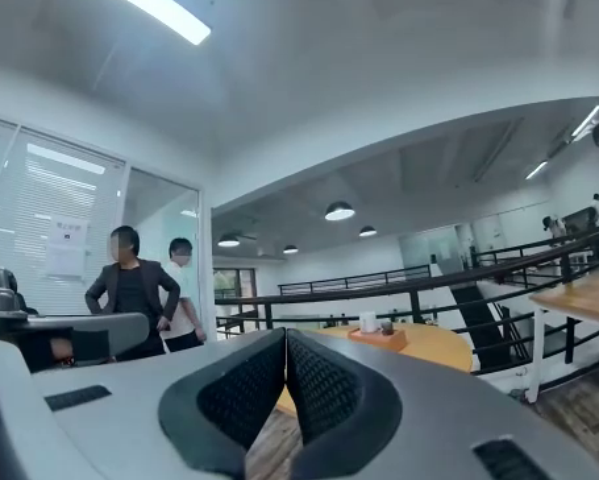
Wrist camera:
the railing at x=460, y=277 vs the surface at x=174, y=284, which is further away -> the surface at x=174, y=284
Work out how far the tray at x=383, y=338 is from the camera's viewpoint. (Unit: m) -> about 0.76m
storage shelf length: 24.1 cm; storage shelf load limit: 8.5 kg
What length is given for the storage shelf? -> 24.1 cm
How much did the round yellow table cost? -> The photo can't show what the table cost.
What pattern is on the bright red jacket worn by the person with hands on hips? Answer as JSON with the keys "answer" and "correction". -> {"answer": null, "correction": "The jacket is dark, not bright red."}
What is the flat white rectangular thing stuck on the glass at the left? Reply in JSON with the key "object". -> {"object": "a paper sign"}
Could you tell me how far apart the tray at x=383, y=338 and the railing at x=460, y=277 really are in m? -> about 0.86m
